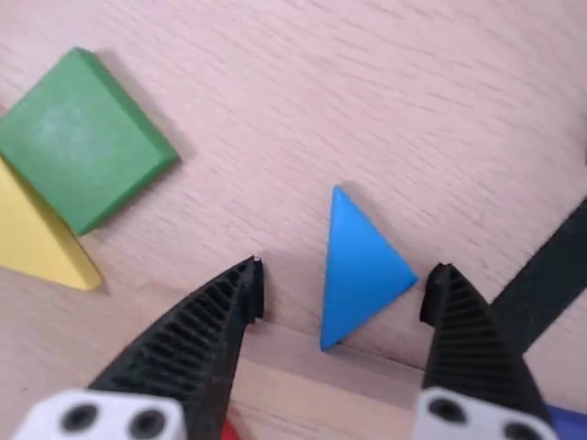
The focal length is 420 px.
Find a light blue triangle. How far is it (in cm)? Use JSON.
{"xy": [368, 274], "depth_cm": 11.6}
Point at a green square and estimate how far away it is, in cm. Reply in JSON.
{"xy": [78, 137], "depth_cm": 11.0}
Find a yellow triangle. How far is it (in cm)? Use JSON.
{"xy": [39, 247], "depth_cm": 11.8}
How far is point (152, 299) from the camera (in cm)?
12.4
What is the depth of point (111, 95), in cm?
10.7
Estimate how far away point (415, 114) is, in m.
0.111
